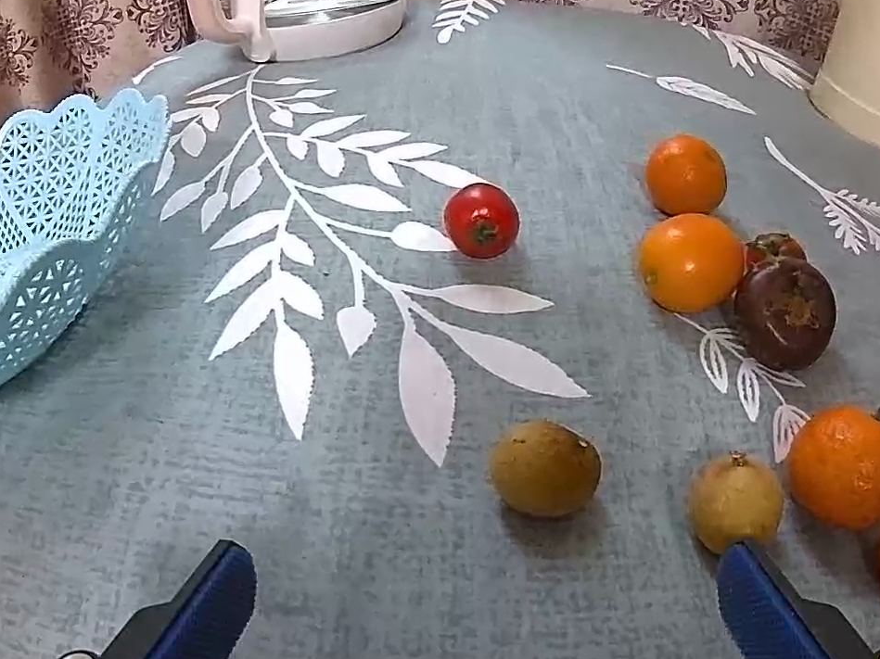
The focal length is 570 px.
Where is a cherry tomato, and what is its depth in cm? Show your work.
Pixel: (479, 215)
Edges: (460, 189), (502, 252)
Apparent size = sqrt((502 - 460)^2 + (252 - 189)^2) = 76 px
Actual size ≈ 2.9 cm
Depth = focal length * actual size / apparent size = 570 * 2.9 / 76 = 21.8 cm
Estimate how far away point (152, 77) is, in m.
0.347
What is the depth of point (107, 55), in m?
0.491
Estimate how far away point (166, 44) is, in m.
0.498
